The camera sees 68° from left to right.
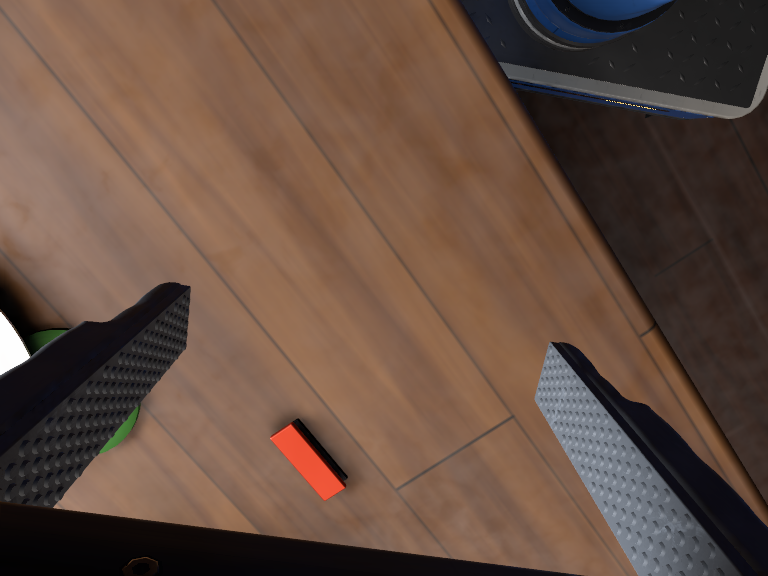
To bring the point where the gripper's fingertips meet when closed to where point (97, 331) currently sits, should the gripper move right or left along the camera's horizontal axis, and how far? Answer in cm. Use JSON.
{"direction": "left", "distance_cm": 6.9}

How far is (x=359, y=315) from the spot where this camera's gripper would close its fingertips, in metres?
0.243

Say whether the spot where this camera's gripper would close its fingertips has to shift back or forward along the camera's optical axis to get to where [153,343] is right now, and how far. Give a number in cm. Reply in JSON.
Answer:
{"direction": "back", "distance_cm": 3.9}

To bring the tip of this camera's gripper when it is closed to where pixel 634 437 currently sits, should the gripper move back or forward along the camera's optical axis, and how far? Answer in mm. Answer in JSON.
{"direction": "back", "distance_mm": 63}

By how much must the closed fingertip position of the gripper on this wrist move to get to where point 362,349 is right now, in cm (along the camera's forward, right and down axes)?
(25.0, -1.2, 2.9)

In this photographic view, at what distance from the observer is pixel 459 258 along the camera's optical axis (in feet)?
1.441

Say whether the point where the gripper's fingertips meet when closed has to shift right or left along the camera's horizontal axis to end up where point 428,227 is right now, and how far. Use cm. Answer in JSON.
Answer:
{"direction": "right", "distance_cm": 3.9}

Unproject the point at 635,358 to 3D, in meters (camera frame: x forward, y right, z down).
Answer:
(0.466, 0.205, 0.058)

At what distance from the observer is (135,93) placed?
401 millimetres

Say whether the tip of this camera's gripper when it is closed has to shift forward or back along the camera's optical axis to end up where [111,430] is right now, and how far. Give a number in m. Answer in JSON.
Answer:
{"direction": "back", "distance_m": 0.063}

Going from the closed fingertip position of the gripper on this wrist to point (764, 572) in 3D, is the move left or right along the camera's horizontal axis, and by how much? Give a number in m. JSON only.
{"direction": "right", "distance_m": 0.072}

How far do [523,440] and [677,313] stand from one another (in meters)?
0.939

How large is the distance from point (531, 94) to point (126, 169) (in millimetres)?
905

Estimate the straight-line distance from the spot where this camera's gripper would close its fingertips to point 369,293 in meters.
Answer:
0.238

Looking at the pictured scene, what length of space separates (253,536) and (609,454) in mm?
111

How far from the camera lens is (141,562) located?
66 millimetres

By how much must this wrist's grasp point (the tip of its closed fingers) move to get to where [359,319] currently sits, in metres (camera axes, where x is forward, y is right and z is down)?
(0.243, -0.014, 0.004)

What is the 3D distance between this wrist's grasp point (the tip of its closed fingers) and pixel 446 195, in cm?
24.2

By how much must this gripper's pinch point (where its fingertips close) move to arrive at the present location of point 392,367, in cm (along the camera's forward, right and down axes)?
(25.5, 1.2, 4.4)

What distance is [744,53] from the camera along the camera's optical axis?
859 mm
